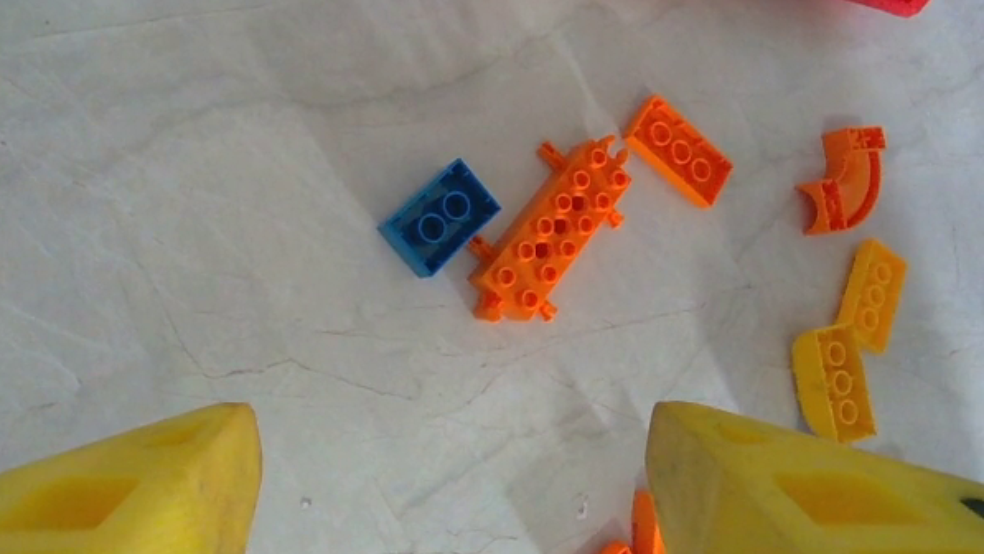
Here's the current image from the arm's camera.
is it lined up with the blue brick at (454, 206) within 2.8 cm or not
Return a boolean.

False

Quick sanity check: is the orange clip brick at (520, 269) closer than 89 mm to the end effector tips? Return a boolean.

False

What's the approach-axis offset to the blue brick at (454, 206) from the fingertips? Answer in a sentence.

The remaining forward travel before the fingers are even with the blue brick at (454, 206) is 203 mm.

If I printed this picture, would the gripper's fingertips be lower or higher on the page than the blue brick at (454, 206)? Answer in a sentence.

The gripper's fingertips are lower in the picture.

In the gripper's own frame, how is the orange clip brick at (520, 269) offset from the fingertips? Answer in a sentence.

Measured from the fingertips in the tool frame, the orange clip brick at (520, 269) lies 34 mm to the right, 95 mm down and 193 mm forward.

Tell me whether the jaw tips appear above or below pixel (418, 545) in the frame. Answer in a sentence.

In the frame, the jaw tips are above pixel (418, 545).

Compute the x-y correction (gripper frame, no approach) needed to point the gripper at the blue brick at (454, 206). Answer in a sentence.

The sideways and vertical offset from the gripper's axis to the blue brick at (454, 206) is 3 mm to the right and 67 mm down.

